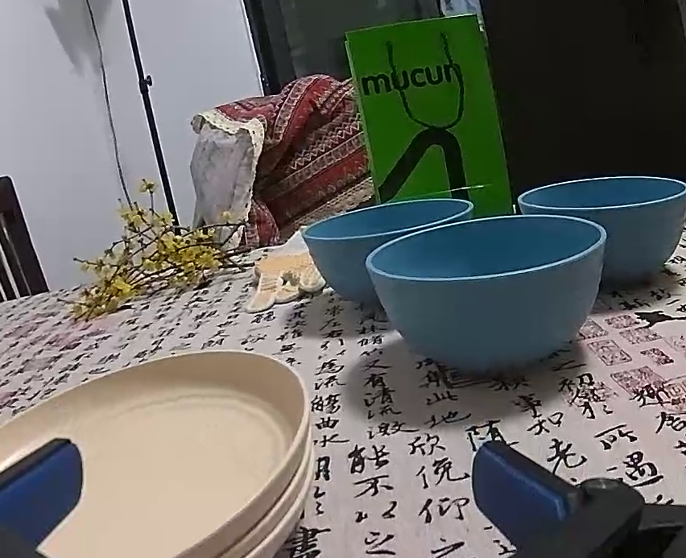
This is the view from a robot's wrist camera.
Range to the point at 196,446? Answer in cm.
~28.4cm
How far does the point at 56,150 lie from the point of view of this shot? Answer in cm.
~166.6cm
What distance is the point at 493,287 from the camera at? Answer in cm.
~29.3cm
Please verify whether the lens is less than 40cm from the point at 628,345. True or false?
true
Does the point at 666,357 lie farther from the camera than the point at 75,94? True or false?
false
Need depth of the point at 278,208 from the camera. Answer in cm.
~132.1cm
